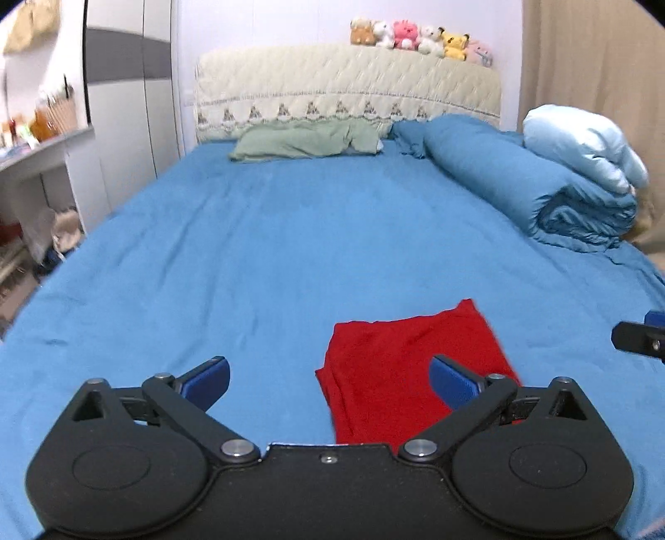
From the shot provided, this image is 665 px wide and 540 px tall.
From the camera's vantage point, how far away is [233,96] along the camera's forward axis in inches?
53.90

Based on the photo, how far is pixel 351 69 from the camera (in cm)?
133.7

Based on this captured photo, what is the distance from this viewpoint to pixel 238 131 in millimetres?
1452

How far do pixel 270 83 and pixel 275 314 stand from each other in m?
1.460

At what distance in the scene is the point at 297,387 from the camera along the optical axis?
0.332 metres

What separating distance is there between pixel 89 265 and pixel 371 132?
1206mm

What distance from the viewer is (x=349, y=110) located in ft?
4.708

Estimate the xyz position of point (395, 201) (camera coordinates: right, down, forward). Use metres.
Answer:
(0.177, -0.227, 0.791)

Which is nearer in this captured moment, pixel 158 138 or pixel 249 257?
pixel 249 257

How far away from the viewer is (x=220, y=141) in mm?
1429

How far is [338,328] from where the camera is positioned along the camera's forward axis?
15.81 inches

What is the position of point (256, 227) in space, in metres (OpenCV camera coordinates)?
(-0.159, -0.131, 0.657)

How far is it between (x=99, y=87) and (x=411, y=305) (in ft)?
4.287

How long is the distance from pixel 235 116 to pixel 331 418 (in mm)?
1610

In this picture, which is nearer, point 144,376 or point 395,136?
point 144,376

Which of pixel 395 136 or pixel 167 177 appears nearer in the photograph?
pixel 167 177

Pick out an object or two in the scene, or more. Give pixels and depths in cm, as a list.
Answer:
- blue bed sheet [266, 258]: 55.5 cm
- rolled blue duvet [524, 191]: 61.8 cm
- quilted headboard [345, 92]: 139.1 cm
- small garment [407, 366]: 34.1 cm
- green pillow [306, 139]: 120.0 cm

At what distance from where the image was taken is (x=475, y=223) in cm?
68.8
